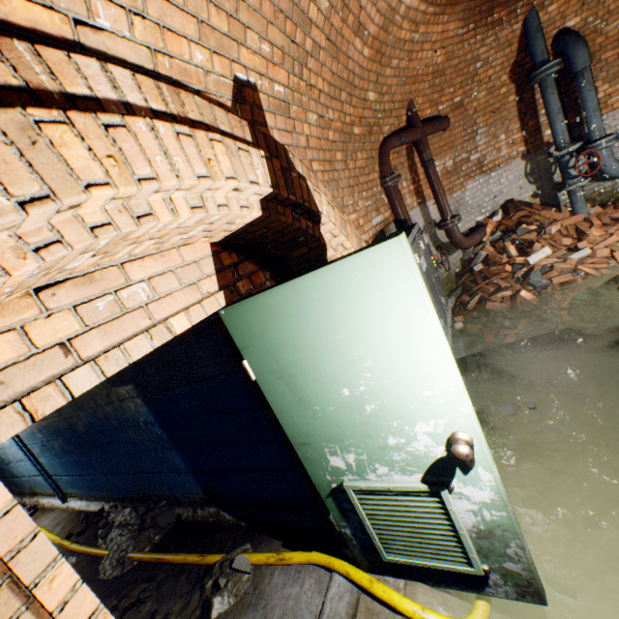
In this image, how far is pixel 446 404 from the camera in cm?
140

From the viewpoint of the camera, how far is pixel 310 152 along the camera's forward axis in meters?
2.67

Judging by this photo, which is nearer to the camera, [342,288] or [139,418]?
[342,288]

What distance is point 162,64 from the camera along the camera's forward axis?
1.27 meters

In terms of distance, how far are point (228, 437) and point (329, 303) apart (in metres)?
1.93

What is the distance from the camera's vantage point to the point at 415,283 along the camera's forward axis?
1.25 meters

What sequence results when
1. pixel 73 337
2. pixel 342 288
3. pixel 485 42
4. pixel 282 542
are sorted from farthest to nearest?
pixel 485 42 → pixel 282 542 → pixel 342 288 → pixel 73 337

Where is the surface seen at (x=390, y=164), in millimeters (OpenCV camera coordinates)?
(1161, -2079, 4449)

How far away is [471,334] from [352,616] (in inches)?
154

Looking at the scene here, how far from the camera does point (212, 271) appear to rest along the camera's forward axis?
1.73m

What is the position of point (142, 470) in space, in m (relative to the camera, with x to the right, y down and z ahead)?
(-1.98, 1.91, 3.67)

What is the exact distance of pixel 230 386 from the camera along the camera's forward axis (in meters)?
2.47

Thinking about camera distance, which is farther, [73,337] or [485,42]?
[485,42]

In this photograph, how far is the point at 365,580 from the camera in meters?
2.04

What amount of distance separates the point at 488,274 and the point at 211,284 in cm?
523

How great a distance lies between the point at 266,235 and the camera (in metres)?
1.89

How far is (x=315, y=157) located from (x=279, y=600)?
355cm

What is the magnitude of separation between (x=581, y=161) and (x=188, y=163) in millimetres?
6531

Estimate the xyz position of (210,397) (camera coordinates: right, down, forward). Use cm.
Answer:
(-84, 74, 262)

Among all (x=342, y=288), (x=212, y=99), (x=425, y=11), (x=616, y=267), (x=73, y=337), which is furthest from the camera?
(x=616, y=267)

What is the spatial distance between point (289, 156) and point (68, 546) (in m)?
5.46

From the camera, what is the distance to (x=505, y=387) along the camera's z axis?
3348mm

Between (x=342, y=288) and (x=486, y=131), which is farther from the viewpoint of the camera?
(x=486, y=131)
